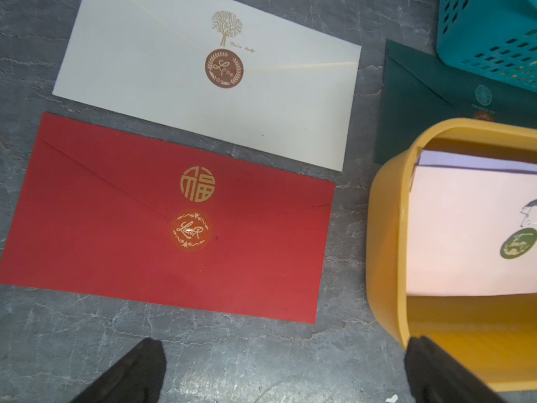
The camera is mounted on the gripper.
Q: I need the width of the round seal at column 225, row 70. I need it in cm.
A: 3.0 centimetres.
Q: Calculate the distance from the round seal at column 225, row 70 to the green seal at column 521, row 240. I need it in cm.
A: 26.2 centimetres.
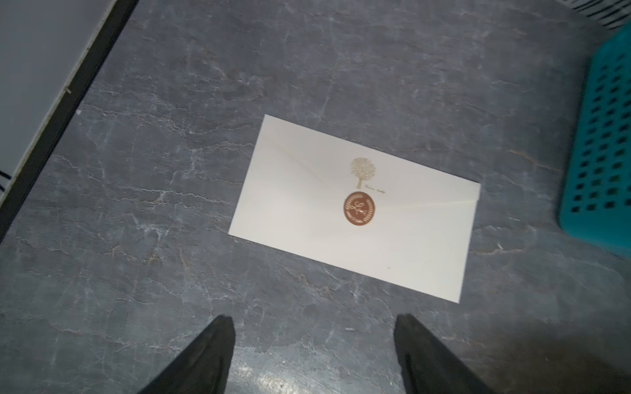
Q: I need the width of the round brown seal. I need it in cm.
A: 3.0 centimetres.
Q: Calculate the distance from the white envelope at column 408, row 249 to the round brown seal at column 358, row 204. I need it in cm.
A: 6.2 centimetres.
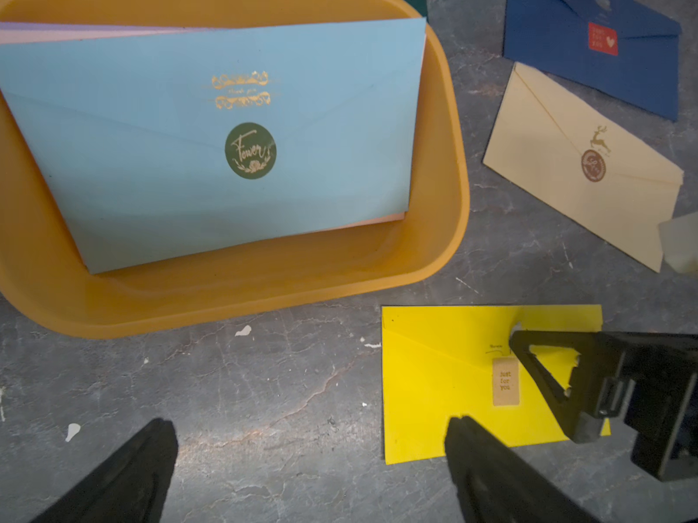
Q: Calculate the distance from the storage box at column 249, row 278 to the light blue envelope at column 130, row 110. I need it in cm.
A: 11.3 centimetres.
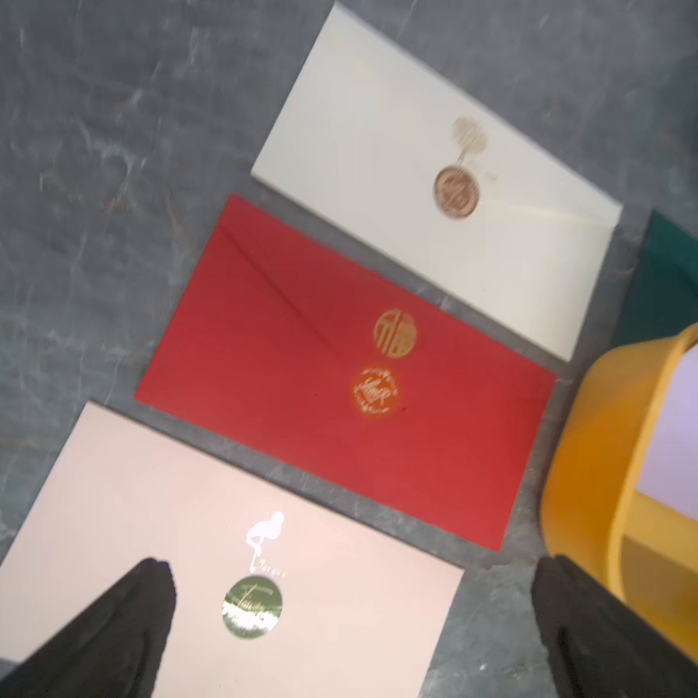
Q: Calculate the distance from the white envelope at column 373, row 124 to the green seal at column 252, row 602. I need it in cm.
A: 25.4 centimetres.
